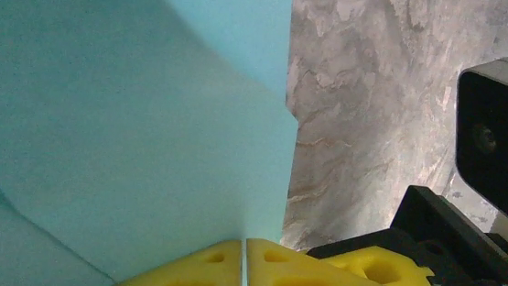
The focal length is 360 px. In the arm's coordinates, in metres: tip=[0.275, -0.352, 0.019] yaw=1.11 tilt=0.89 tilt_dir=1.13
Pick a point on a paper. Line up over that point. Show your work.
Paper: at (123, 86)
Spot straight below the gripper: (227, 250)
Offset right in the image ≈ -0.025 m
Offset up in the image ≈ 0.052 m
Image right, in the arm's axes = (cos(yaw), sin(yaw)) = (cos(1.11), sin(1.11)) = (0.445, 0.896)
Image up, in the arm's axes = (-sin(yaw), cos(yaw)) = (-0.896, 0.445)
Move = offset right × image right + offset up × image up = -0.025 × (0.445, 0.896) + 0.052 × (-0.896, 0.445) = (-0.058, 0.001) m
New position = tip + move = (0.275, -0.352) + (-0.058, 0.001) = (0.217, -0.351) m
Length of the move = √((-0.058)² + 0.001²) = 0.058 m
Lined up to begin with (within 0.02 m)? 0.058 ≥ 0.02, so no
